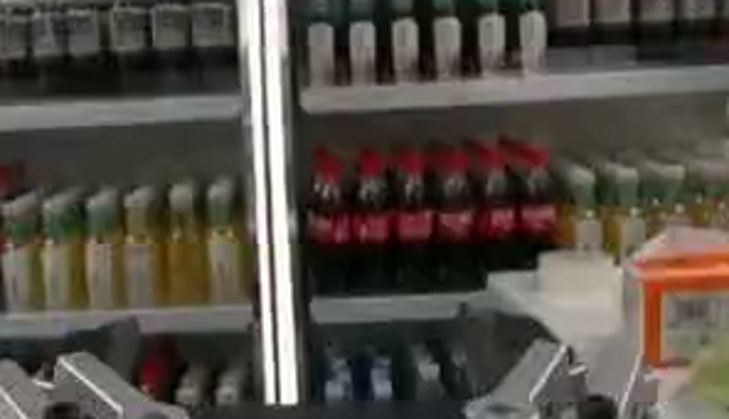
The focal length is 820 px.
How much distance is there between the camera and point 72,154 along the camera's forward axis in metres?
1.702

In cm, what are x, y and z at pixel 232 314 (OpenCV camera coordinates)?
(-22.5, 17.5, 137.1)

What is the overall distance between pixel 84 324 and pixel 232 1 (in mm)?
616

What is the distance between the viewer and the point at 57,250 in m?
1.371

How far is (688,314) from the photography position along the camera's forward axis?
799 millimetres

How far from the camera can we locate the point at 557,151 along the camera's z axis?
175.3cm

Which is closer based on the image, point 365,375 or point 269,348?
point 269,348

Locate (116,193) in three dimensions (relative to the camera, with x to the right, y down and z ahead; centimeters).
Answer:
(-44.7, -2.8, 143.2)

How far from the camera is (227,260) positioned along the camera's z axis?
138.9 cm

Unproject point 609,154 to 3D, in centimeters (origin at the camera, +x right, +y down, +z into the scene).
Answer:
(51.0, -11.9, 177.3)

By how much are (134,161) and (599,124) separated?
994mm

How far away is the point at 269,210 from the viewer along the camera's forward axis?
1.261m

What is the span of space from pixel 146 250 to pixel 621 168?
82.9 cm

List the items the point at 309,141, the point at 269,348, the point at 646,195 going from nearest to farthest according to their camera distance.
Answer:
the point at 269,348, the point at 646,195, the point at 309,141

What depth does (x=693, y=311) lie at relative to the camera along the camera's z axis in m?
0.799

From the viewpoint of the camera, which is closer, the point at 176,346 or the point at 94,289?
the point at 94,289

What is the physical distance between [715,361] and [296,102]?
30.24 inches

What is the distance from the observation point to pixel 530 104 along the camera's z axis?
172.9cm

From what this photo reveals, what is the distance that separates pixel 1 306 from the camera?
4.534ft

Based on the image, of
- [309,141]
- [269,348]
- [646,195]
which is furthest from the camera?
[309,141]

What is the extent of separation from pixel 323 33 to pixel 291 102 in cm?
18.1

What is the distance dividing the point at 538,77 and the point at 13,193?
3.190ft

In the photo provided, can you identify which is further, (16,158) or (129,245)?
(16,158)
